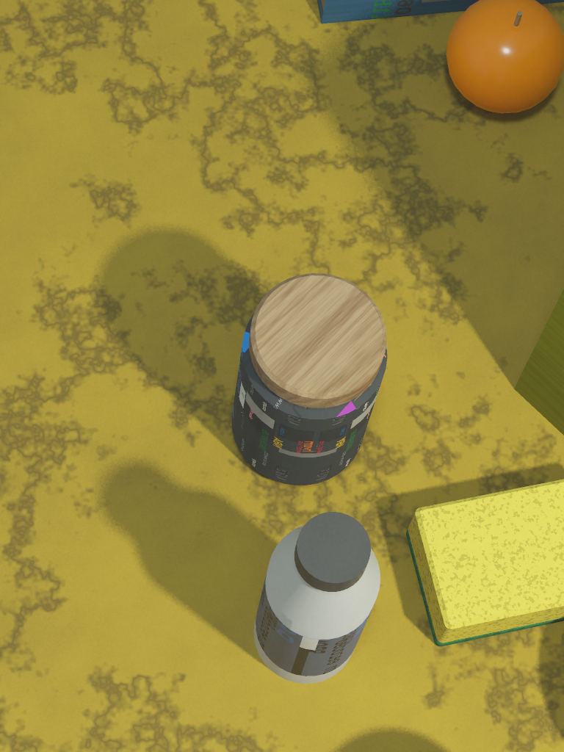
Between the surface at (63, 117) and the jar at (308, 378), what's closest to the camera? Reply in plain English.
The jar at (308, 378) is nearer the lens.

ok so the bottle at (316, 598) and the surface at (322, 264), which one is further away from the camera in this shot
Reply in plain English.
That would be the surface at (322, 264).

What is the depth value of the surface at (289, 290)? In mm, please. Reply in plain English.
Maybe 864 mm.

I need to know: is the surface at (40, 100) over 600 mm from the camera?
Yes

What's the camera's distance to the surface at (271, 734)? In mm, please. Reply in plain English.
Maybe 905 mm.

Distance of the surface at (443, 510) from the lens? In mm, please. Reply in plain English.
About 916 mm.

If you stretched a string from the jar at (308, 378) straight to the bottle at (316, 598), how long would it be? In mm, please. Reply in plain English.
About 97 mm apart.

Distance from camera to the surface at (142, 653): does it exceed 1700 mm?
No

